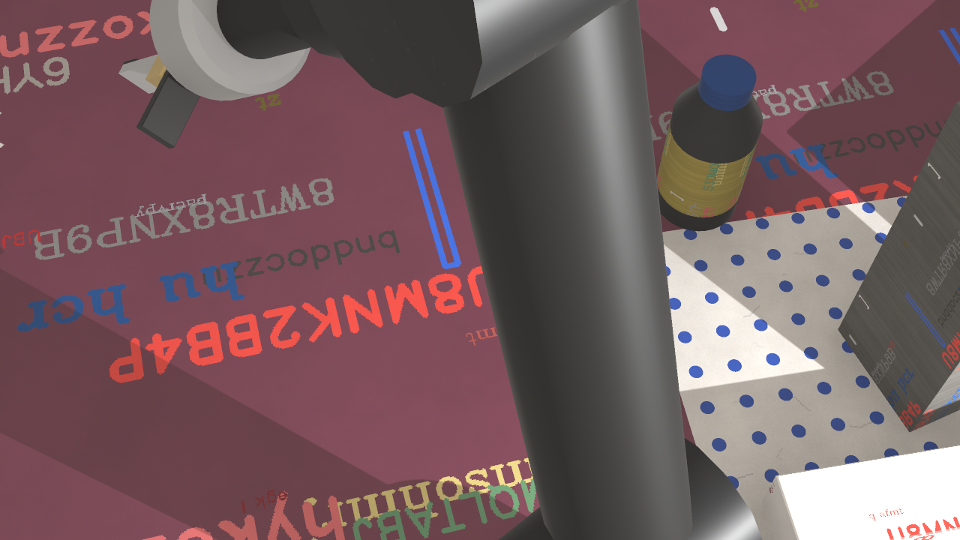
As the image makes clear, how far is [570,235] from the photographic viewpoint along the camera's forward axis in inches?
14.02

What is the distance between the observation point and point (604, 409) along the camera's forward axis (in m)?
0.408

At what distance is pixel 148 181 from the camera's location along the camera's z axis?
796mm

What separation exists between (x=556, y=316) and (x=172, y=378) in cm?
39.8

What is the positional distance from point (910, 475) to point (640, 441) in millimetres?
295

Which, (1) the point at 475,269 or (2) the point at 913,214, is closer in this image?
(2) the point at 913,214

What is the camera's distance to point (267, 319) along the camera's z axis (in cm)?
74.4

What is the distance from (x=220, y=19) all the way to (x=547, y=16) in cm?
31.0

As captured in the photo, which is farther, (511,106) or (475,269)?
(475,269)

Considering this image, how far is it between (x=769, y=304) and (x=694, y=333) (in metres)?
0.051

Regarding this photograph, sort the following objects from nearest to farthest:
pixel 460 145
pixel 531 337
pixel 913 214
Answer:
pixel 460 145
pixel 531 337
pixel 913 214

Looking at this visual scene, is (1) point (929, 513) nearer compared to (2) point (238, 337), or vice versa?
(1) point (929, 513)

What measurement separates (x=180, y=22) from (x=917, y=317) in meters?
0.399

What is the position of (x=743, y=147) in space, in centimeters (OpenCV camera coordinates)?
(14.9, -6.9, 71.9)

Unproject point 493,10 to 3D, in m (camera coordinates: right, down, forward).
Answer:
(0.003, -0.057, 0.280)

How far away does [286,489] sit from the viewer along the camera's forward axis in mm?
687

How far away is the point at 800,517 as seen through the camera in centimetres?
64.6

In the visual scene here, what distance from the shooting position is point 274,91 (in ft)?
2.746

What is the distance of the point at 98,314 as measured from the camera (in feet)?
2.437

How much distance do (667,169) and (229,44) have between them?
0.292 m

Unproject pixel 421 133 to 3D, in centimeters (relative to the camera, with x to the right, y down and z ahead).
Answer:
(-3.8, -8.8, 82.1)

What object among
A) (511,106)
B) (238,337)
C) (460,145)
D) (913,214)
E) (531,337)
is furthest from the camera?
(238,337)

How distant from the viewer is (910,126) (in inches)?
32.81
